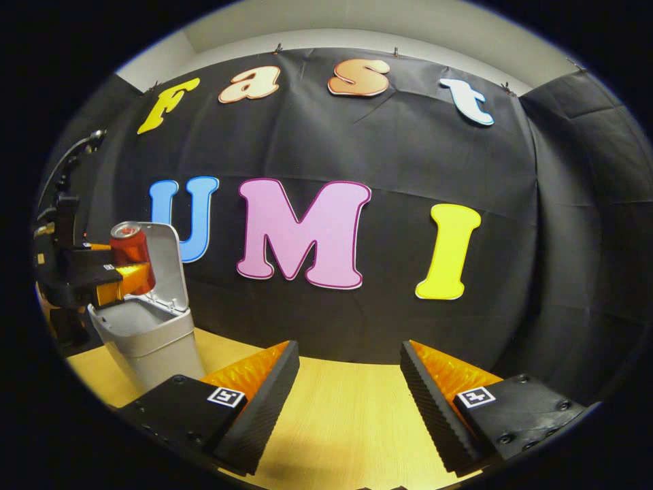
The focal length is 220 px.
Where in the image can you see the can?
[130,254]

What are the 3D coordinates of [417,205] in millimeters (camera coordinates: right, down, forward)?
(226, -115, 500)

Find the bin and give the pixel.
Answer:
(145, 341)

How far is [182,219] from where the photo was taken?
58.5 centimetres

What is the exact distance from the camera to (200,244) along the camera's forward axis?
23.25 inches

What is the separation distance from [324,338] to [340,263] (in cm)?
28.4

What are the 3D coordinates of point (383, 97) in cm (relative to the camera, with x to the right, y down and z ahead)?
(15.3, -49.6, 48.3)

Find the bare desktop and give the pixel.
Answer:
(343, 429)

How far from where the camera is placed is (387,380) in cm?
52.4

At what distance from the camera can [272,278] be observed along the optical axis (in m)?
0.579

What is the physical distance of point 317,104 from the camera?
0.503m

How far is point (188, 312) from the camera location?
0.343 m

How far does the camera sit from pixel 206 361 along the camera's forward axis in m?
0.515

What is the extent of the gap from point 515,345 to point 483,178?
68.7 centimetres

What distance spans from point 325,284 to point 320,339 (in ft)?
0.722

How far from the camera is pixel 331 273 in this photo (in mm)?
550

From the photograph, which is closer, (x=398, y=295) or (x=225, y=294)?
(x=398, y=295)

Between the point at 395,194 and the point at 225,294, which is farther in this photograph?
the point at 225,294

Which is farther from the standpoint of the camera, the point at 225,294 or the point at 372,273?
the point at 225,294

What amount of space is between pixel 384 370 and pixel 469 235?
54.7 cm
